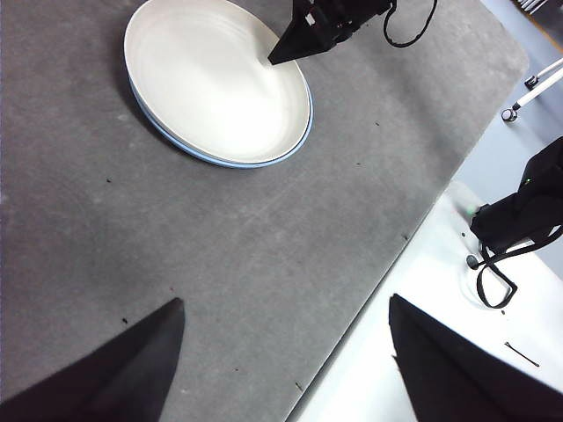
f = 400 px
How far do the fingertips need to slide left or right to match up with the thin blue crescent at (x=217, y=161)?
1: right by 7 cm 2: left by 7 cm
2: left by 7 cm
How far forward until the jaws are level with the thin blue crescent at (x=217, y=161)?
1: 50 cm 2: 9 cm 3: 16 cm 4: 28 cm
4: 28 cm
